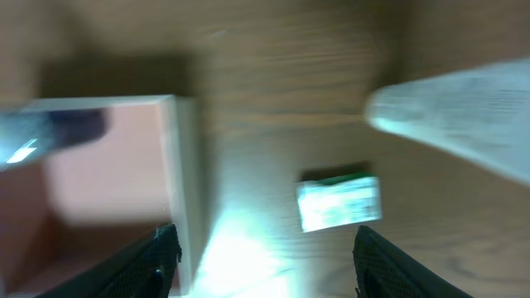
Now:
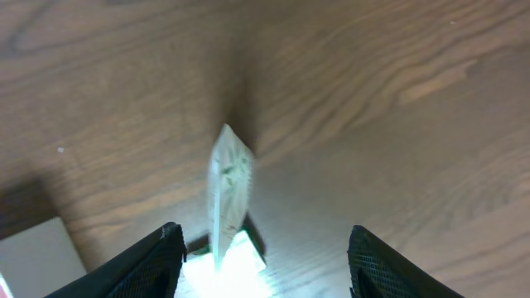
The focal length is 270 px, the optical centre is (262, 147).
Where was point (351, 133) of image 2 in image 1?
hidden
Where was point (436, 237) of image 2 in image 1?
out of view
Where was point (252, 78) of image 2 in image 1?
[432, 26]
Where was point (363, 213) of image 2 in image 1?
[480, 201]
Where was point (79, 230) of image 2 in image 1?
[207, 122]
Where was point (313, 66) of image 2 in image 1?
[499, 35]
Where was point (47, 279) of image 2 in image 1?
[188, 154]
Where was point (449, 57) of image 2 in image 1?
out of view
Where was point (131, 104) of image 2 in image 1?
[303, 11]
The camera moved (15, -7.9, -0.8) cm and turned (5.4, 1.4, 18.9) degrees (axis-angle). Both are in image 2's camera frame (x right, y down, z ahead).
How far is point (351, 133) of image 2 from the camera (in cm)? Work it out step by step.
Match in image 1: hidden, so can't triangulate
Depth ≈ 34.2 cm
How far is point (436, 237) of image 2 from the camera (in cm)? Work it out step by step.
Match in image 1: out of view, so can't triangulate
Depth ≈ 35.8 cm
